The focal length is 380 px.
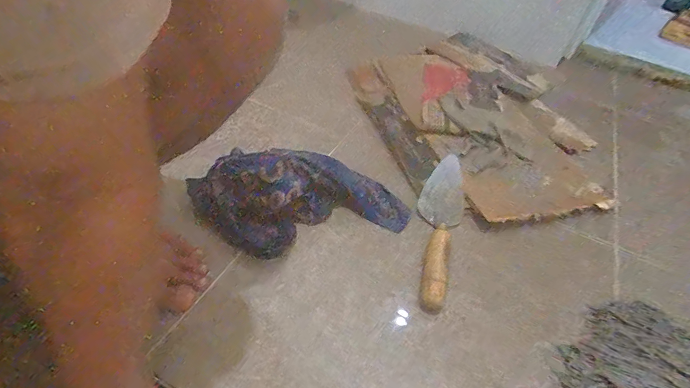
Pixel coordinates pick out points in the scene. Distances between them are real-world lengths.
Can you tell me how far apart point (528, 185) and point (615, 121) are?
41.5 cm

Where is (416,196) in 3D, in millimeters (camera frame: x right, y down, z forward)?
(123, 5, 656)

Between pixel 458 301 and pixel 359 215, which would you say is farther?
pixel 359 215

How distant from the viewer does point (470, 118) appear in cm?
77.1

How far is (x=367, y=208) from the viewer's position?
611mm

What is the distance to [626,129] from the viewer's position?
2.953 ft

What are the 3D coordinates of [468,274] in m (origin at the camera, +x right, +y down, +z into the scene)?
(0.189, 0.124, 0.585)

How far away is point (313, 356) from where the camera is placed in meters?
0.459

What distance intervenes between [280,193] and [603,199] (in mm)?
571

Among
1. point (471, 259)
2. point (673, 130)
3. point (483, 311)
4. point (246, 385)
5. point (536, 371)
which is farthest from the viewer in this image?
point (673, 130)

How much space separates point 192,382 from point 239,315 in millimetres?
90

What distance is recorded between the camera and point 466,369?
1.541ft

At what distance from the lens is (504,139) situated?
72.1 cm

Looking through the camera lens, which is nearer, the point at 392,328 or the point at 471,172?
the point at 392,328

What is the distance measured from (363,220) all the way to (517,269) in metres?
0.247

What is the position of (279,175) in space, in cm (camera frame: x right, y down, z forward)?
(-9.4, -2.7, 55.4)

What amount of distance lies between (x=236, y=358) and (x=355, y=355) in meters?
0.140

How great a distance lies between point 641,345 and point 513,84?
2.230 ft

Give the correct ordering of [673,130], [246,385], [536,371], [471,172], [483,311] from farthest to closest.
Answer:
[673,130]
[471,172]
[483,311]
[536,371]
[246,385]

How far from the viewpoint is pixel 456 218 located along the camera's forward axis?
0.630m

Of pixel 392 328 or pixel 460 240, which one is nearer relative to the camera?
pixel 392 328

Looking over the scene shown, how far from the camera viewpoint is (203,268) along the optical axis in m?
0.506

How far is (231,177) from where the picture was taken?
560 mm
